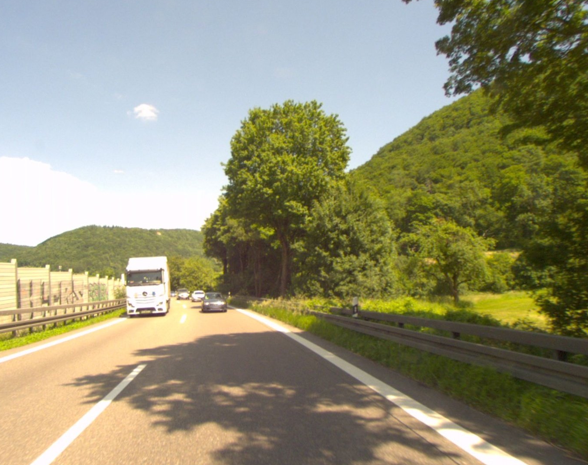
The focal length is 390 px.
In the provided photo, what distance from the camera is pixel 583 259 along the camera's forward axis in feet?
28.2

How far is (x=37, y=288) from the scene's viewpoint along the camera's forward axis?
700 inches

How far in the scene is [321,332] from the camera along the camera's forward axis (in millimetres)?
12053

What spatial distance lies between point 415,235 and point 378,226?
50.6ft

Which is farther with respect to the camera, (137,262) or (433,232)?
(433,232)

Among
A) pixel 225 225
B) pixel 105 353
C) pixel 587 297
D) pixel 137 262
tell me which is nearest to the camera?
pixel 587 297

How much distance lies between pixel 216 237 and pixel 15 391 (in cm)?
5184

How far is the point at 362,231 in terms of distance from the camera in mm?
26578

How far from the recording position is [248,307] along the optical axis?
29647 millimetres

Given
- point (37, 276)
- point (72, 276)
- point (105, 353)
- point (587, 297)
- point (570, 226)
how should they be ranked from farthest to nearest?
1. point (72, 276)
2. point (37, 276)
3. point (105, 353)
4. point (570, 226)
5. point (587, 297)

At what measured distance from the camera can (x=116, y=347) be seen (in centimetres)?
1147

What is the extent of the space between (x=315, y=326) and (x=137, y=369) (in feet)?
22.2

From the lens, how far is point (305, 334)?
43.5ft

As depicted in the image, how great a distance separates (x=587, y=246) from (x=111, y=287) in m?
36.5

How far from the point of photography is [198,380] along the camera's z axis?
22.3 feet

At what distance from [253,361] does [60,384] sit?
13.3 feet

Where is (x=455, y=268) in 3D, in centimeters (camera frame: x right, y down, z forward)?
(1605, 392, 4385)

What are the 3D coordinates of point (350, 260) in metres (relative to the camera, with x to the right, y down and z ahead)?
(3.22, 1.79, 25.11)

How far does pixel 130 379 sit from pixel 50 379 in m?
1.82

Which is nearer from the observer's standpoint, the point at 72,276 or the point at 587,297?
the point at 587,297

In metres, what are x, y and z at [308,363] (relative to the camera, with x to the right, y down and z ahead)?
(0.27, 2.79, 8.28)

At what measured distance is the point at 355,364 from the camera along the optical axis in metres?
8.21
